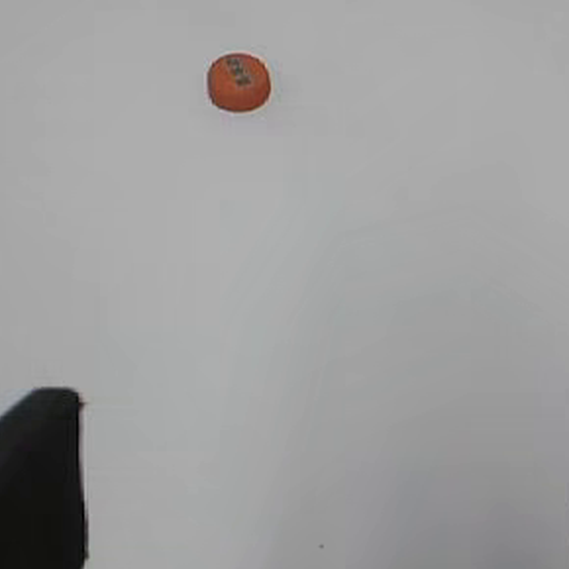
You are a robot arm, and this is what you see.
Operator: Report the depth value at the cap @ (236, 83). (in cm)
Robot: 45.6 cm
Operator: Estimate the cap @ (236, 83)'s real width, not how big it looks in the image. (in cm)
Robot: 3.0 cm
